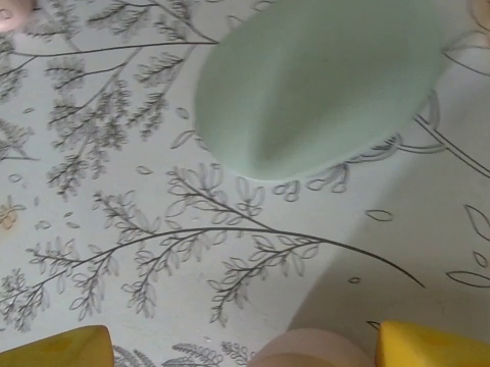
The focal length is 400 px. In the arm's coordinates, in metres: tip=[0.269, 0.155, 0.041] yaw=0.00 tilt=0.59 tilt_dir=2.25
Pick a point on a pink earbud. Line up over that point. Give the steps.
Pink earbud: at (4, 4)
Where the gripper would land: (280, 310)
Gap right in the picture ≈ -0.095 m
Gap up in the picture ≈ 0.104 m
Picture right, in the arm's axes = (cos(yaw), sin(yaw)) = (cos(0.00), sin(0.00)) = (1.000, 0.000)
Picture up, in the arm's axes = (-sin(yaw), cos(yaw)) = (0.000, 1.000)
Move = gap right * picture right + gap up * picture up = -0.095 * (1.000, 0.000) + 0.104 * (0.000, 1.000) = (-0.095, 0.104) m
New position = tip + move = (0.269, 0.155) + (-0.095, 0.104) = (0.174, 0.259) m
Length of the move = sqrt((-0.095)^2 + 0.104^2) = 0.141 m
Lined up to begin with (within 0.02 m)? 0.141 >= 0.02, so no
